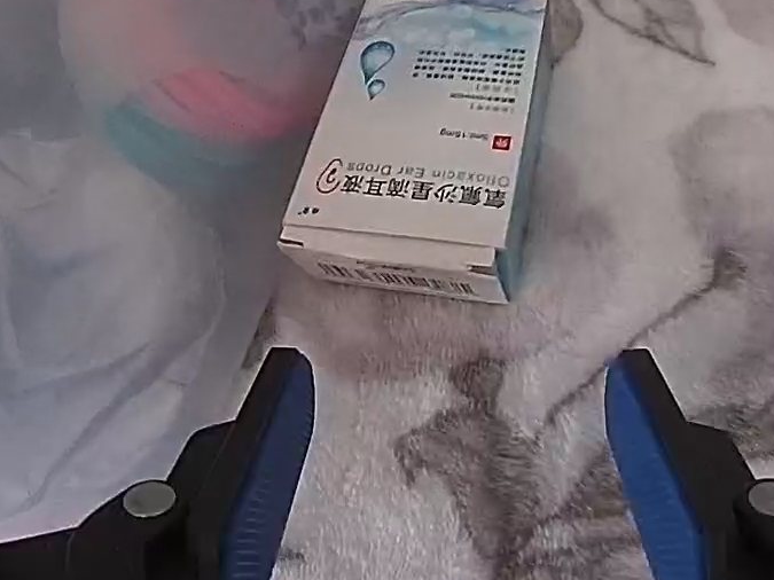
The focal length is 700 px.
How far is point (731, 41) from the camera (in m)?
0.175
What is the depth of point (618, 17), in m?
0.186
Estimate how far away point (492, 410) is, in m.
0.137
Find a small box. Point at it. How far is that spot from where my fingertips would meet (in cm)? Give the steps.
Where the fingertips would meet: at (450, 368), depth ≈ 13.1 cm
Small box: at (409, 196), depth ≈ 13.8 cm
Forward = object depth - fingertip depth = 13.8 - 13.1 = 0.7 cm
Right of the fingertips ≈ -0.8 cm
Down from the fingertips ≈ -3.3 cm
Total distance = √(forward² + right² + down²) = √(0.7² + (-0.8)² + (-3.3)²) = 3.5 cm
